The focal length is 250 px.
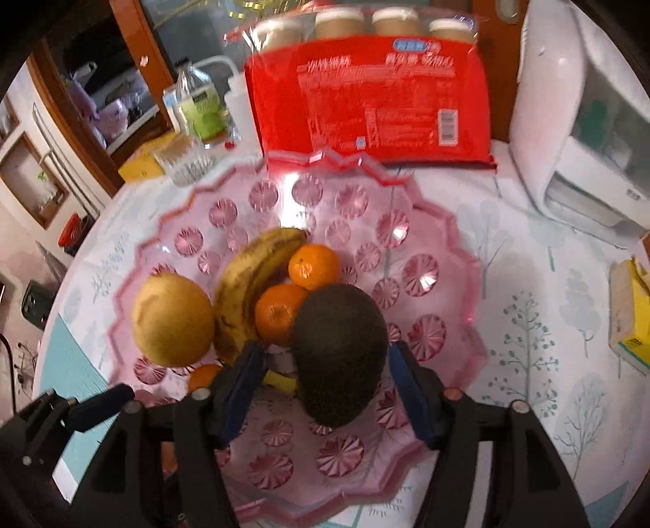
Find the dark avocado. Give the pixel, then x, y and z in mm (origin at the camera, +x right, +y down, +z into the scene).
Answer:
(339,358), at (7, 39, 120)

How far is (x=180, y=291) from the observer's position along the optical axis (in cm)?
14.1

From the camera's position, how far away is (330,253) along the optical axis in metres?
0.184

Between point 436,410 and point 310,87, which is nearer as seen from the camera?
point 436,410

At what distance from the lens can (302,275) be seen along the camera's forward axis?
0.178 metres

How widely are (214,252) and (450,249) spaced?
201mm

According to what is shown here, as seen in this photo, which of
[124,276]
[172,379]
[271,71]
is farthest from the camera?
[124,276]

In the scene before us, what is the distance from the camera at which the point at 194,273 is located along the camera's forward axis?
21.1 centimetres

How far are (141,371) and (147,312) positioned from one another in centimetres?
5.8

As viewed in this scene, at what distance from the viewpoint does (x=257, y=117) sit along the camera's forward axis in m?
0.233

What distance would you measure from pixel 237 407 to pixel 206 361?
11.7 cm

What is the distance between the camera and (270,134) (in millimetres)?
240

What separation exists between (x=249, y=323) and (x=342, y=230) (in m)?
0.108

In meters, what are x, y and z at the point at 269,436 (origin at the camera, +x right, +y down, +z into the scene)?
(-0.037, 0.102, 0.136)

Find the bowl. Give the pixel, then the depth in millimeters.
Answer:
[431, 337], 133 millimeters

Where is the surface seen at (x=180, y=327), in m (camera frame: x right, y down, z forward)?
(-0.090, 0.030, 0.133)

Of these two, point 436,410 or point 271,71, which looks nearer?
point 436,410

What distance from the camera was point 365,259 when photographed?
0.195m

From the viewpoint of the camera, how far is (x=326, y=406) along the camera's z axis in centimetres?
12.2
